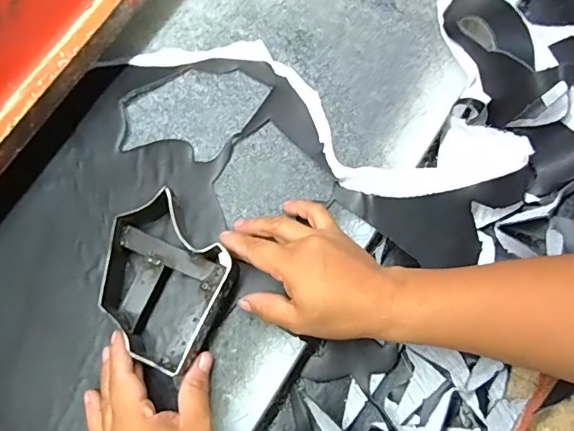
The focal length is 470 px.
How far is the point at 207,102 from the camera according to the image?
46.8 centimetres

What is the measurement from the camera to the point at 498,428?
359 millimetres

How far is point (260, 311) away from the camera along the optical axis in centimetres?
37.5

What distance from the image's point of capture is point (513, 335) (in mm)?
312

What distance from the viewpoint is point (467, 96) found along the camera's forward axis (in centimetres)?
45.5

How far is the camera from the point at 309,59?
473 mm

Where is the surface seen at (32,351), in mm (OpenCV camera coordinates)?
(-217, 116, 407)

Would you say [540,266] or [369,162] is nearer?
[540,266]

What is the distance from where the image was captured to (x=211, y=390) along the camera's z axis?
385 millimetres

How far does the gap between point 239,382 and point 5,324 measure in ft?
0.707

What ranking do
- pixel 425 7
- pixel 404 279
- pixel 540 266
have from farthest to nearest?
pixel 425 7 → pixel 404 279 → pixel 540 266

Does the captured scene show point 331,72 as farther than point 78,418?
Yes

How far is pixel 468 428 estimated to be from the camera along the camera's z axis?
36.1 cm

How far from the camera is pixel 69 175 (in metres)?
0.454

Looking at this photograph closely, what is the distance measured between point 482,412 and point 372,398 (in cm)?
8.9

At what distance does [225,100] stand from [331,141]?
0.117 m

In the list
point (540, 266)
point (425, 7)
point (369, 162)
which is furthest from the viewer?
point (425, 7)

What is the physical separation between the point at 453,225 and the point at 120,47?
1.254ft

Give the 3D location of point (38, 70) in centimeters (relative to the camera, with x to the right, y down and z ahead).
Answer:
(-21.4, -12.6, 41.0)

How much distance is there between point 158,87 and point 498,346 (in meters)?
0.387

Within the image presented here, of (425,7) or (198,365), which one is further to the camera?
(425,7)

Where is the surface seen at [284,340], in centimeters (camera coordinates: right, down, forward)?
(-0.2, 10.5, 39.1)

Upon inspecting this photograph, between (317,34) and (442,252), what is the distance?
0.839ft
